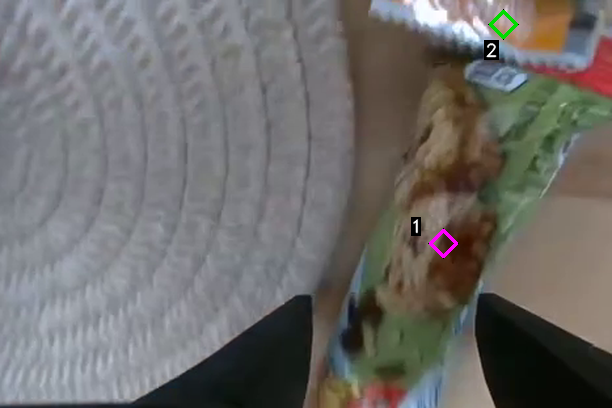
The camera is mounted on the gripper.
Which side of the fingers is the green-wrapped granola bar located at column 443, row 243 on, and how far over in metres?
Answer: 0.008 meters right.
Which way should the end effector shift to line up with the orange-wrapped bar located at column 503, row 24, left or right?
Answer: Right.
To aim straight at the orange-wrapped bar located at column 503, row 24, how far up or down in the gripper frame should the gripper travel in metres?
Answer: 0.066 meters up.
